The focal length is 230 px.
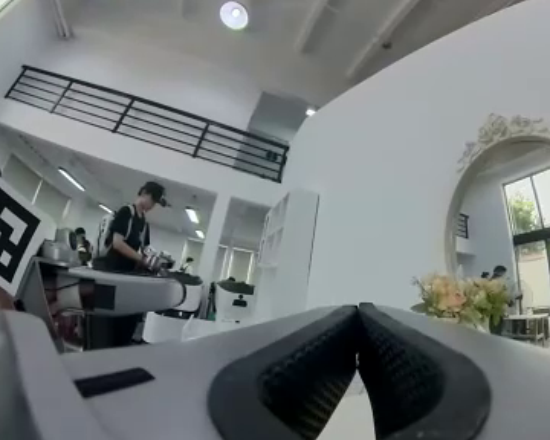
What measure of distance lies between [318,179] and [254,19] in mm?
4477

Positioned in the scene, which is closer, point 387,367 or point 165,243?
point 387,367

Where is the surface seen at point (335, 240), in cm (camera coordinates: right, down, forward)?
(37.7, 13.8, 145.1)

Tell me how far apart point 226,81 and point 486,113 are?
512.2 cm

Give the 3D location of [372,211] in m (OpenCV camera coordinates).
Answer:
(0.486, -0.036, 1.102)

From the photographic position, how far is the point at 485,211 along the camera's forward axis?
494 mm

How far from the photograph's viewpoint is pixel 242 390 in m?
0.057

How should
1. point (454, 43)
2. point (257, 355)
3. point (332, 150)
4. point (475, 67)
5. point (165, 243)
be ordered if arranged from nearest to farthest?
1. point (257, 355)
2. point (475, 67)
3. point (454, 43)
4. point (332, 150)
5. point (165, 243)

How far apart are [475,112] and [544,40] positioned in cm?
34.9

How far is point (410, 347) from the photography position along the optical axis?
0.215 feet

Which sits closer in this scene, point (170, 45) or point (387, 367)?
point (387, 367)

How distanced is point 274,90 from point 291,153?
190.0 cm

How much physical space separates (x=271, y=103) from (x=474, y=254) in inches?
204.32

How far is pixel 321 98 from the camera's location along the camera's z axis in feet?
15.638

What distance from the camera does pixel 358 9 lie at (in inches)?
128.49

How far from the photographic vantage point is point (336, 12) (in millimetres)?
3490

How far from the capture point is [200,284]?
9.465ft

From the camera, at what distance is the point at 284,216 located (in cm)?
188.7

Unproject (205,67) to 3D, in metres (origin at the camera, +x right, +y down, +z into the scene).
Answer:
(-1.673, -3.124, 4.500)

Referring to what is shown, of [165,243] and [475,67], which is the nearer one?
[475,67]

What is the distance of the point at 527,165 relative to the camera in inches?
14.02

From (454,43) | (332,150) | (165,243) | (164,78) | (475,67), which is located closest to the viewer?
(475,67)

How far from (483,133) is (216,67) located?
544.2 centimetres
